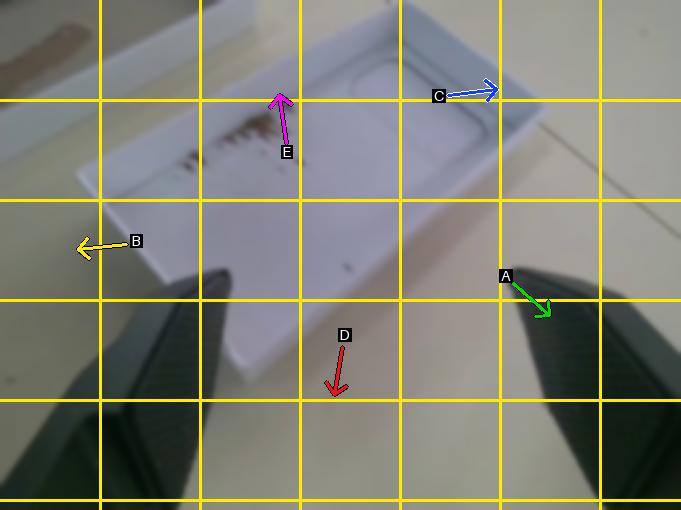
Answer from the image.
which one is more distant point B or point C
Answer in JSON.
{"estimate": "point C"}
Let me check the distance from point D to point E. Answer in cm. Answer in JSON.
{"estimate_cm": 20.4}
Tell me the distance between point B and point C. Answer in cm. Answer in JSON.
{"estimate_cm": 29.7}
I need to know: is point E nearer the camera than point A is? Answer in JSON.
{"estimate": false}
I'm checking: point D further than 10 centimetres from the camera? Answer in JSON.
{"estimate": true}
